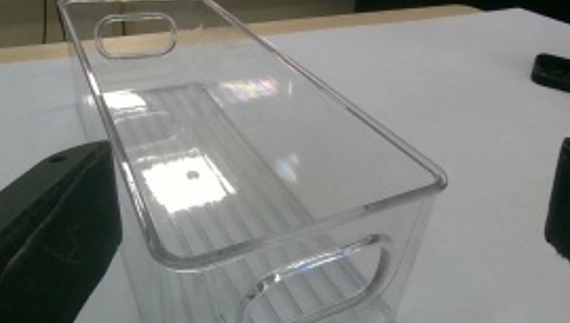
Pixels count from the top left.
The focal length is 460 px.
From where the camera is, is the ribbed bin at column 252, row 182 the more distant one compared to pixel column 15, row 24? Answer in JSON. Answer: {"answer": false}
camera to pixel column 163, row 77 distance pls
[millimetres] Answer in JSON. Answer: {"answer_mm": 350}
Which is closer to the camera if you compare pixel column 262, row 193 and pixel column 412, row 3? Answer in JSON. Answer: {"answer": "pixel column 262, row 193"}
How much farther off is pixel column 199, row 115 than pixel column 509, row 210 in millimetres? Answer in JSON. Answer: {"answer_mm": 59}
Distance from camera to pixel column 161, row 142: does it exceed 500 millimetres? Answer in JSON. Answer: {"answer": false}
Using depth, how far is pixel column 412, row 3 from the ribbed bin at column 252, row 182 in millimetres? Answer in JSON. Answer: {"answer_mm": 1555}
How far would I have to move to get from pixel column 161, row 142 to pixel column 199, row 115 in a straight line in millimetres? Answer in JSON. Answer: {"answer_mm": 41}
